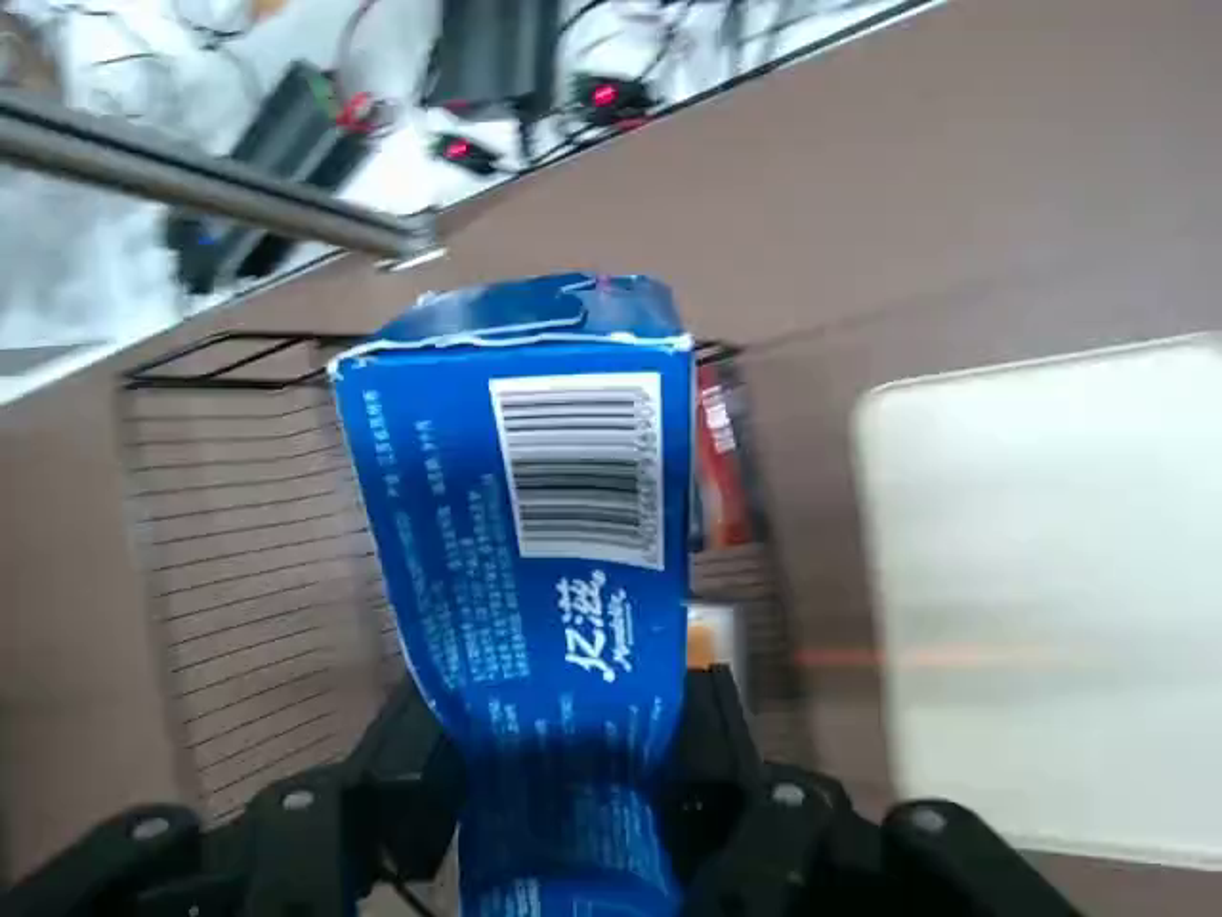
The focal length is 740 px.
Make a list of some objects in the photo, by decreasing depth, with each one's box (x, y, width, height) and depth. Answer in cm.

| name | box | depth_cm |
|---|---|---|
| black wire basket | [120, 331, 690, 492] | 98.8 |
| black power adapter | [166, 61, 206, 233] | 86.3 |
| black device with red light | [432, 134, 68, 42] | 79.3 |
| black power adapter | [424, 0, 137, 120] | 73.6 |
| black device with red light | [573, 75, 82, 51] | 71.2 |
| white plastic tray | [855, 334, 367, 535] | 56.3 |
| metal rod | [0, 90, 422, 170] | 49.7 |

